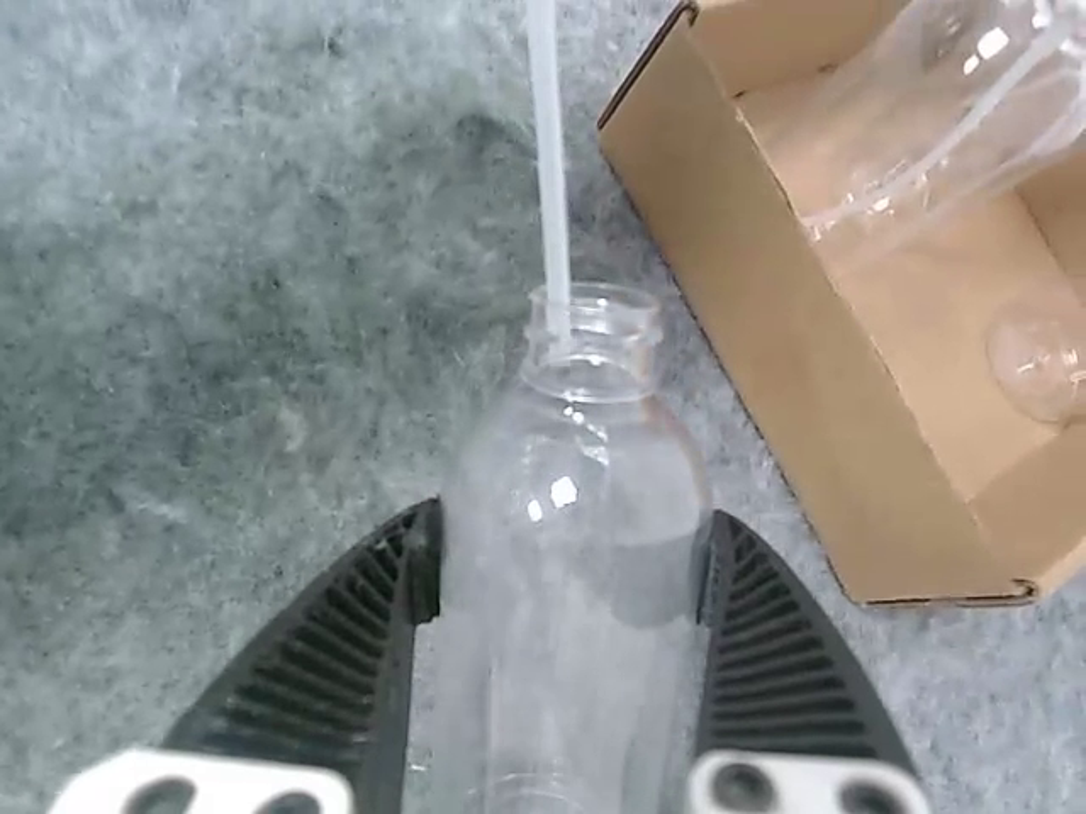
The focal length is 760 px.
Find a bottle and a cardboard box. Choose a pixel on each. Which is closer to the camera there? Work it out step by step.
Bottle: at (574, 499), depth ≈ 12.5 cm
Cardboard box: at (940, 496), depth ≈ 17.4 cm
Compare the depths: 12.5 < 17.4
Closer to the camera: bottle
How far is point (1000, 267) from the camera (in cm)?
26.5
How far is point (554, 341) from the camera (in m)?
0.129
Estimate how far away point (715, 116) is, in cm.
18.1
